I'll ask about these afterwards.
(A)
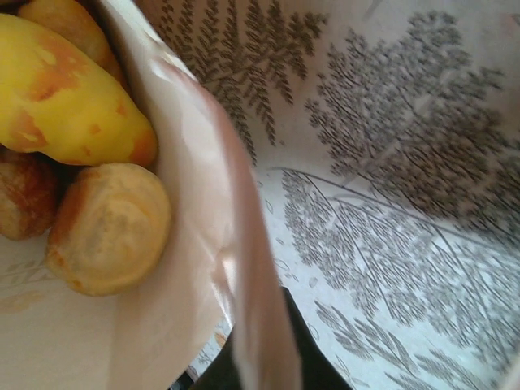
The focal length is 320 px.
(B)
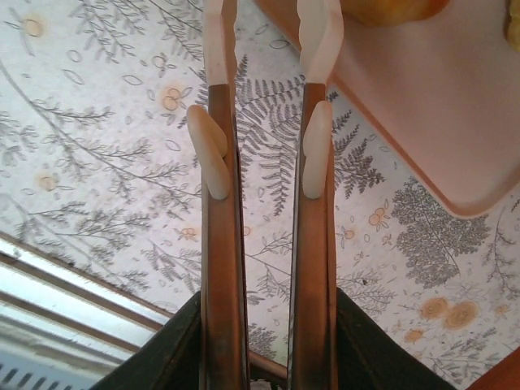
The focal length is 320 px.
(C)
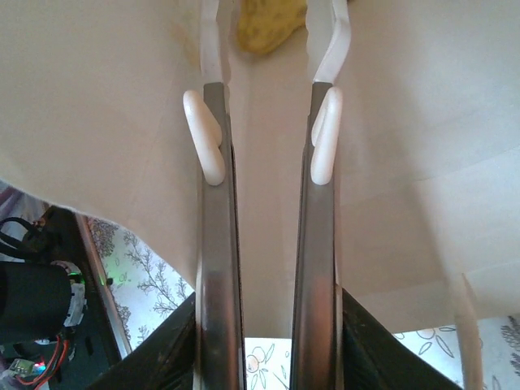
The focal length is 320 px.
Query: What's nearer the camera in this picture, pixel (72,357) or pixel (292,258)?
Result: pixel (292,258)
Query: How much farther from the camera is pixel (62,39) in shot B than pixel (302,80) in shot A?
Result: 2.1 in
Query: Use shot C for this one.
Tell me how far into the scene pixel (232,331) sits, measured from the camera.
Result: 2.9 in
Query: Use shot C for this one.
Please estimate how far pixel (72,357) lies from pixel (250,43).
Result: 11.2 in
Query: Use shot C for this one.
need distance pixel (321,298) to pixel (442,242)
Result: 4.7 in
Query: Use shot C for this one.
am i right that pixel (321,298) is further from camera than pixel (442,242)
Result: no
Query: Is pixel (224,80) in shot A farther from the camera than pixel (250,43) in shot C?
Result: no
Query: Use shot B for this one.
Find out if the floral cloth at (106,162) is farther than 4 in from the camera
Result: yes
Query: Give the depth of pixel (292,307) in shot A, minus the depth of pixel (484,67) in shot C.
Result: -3.7 in
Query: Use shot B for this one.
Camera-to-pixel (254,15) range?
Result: 7.1 in
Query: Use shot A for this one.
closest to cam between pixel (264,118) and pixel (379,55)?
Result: pixel (379,55)
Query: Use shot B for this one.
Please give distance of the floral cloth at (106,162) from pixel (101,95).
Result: 1.6 in
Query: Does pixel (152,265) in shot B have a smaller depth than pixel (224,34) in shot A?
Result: no
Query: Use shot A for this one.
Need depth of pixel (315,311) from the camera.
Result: 6.1 in
